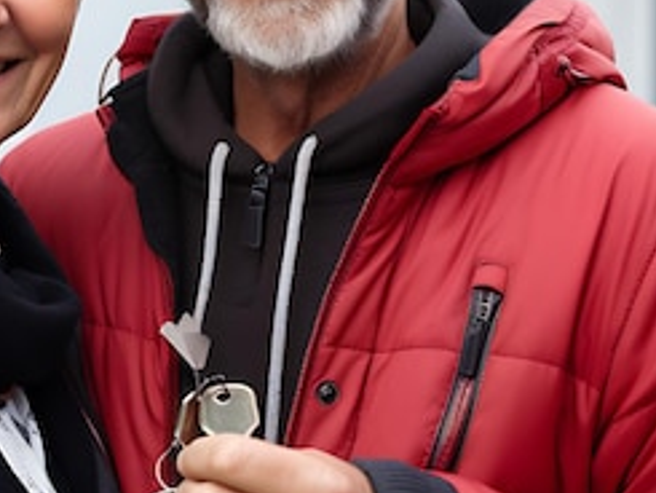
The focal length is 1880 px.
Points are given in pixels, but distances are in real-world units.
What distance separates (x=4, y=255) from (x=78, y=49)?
2349mm

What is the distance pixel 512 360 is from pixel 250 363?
0.92 ft

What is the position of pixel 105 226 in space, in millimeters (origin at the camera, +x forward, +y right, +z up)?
(2164, -256, 23)

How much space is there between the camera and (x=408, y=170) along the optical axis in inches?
75.5

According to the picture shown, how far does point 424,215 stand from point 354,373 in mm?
180

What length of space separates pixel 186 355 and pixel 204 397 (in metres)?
0.09

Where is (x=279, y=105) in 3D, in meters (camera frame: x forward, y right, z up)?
(2.11, -0.05, 0.16)

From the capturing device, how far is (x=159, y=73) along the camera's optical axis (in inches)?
85.9

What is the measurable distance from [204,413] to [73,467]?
0.22 meters

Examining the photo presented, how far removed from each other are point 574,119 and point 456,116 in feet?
0.52

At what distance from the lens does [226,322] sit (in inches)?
78.7

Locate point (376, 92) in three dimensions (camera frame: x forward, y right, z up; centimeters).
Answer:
(197, 5, 16)

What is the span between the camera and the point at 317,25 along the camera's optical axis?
199 cm

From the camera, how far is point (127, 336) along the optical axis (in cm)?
204

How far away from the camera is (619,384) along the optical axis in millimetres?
1858

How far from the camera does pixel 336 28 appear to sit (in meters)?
1.99

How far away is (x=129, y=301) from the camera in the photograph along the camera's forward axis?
2.07 metres

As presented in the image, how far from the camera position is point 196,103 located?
7.03 ft

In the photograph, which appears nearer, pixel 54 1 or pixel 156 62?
pixel 54 1
